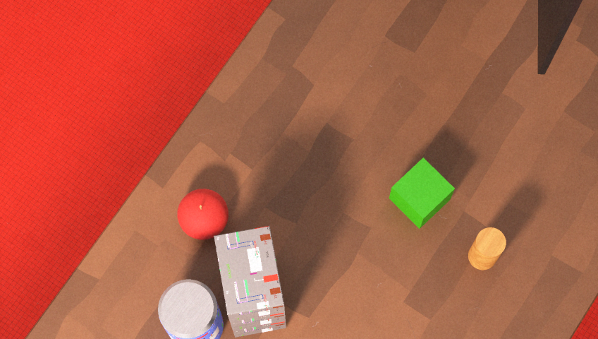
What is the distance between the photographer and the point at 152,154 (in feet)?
8.617

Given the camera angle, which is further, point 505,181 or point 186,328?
point 505,181

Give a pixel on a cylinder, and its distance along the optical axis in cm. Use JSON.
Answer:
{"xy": [486, 248], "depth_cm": 153.2}

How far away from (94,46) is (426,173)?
1270 millimetres

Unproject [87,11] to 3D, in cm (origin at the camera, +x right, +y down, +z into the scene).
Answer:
(-43.1, -32.2, 271.0)

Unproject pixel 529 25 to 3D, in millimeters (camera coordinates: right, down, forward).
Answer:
(294, -183, 1689)

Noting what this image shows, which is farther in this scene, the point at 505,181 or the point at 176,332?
the point at 505,181

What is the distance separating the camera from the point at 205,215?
5.136ft

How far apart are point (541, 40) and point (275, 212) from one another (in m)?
0.382

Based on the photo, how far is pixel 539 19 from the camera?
1534mm

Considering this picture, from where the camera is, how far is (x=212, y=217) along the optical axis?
1.568 meters

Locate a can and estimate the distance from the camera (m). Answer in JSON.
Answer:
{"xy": [190, 311], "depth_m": 1.467}

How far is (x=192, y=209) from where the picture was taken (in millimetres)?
1568

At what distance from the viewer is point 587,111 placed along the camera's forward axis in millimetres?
1657

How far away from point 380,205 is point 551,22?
0.322m

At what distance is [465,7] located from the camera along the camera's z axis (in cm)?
169.6

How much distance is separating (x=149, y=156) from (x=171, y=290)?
46.18 inches

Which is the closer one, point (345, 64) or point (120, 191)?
point (345, 64)

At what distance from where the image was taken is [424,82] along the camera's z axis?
166.8 centimetres
